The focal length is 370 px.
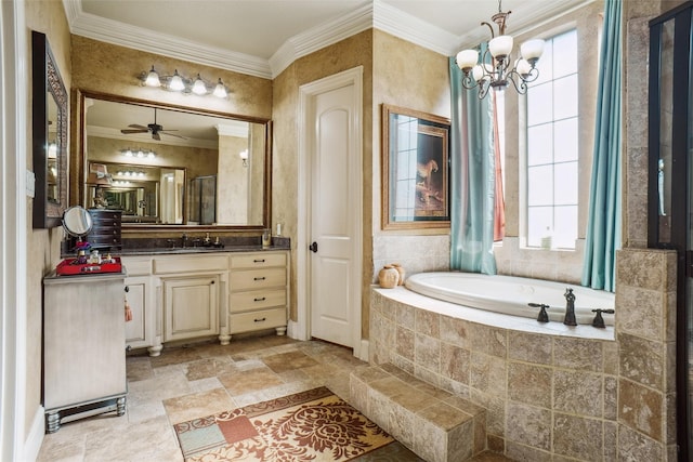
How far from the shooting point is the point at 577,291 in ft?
8.33

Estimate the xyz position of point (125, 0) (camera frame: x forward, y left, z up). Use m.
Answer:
(2.92, 1.73, 1.81)

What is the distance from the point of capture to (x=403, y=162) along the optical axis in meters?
3.18

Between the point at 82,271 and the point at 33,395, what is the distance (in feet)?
2.15

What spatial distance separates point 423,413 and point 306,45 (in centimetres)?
315

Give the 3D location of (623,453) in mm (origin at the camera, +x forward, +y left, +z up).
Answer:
(1516, -1125, -907)

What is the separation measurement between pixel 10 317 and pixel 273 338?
2363 mm

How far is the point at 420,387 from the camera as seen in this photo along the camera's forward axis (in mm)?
2100

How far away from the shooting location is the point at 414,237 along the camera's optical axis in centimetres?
329

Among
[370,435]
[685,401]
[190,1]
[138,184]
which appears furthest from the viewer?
[138,184]

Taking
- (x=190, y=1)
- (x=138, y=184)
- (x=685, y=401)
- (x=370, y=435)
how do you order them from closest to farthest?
(x=685, y=401) → (x=370, y=435) → (x=190, y=1) → (x=138, y=184)

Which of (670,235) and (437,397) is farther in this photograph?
(437,397)

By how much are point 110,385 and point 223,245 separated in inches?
73.4

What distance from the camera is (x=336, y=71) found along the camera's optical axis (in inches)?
128

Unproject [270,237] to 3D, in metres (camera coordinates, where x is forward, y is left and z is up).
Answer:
(3.92, 0.80, -0.07)

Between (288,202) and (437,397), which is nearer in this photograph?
(437,397)

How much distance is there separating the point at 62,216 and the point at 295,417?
1.94 m

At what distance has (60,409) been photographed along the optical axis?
6.64 feet

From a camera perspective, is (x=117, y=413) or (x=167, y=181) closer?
(x=117, y=413)

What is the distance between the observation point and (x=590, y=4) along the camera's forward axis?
2713 mm

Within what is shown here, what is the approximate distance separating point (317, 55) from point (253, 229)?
6.09 feet

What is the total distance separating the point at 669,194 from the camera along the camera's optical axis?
1430mm

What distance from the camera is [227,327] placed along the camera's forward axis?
11.3 ft
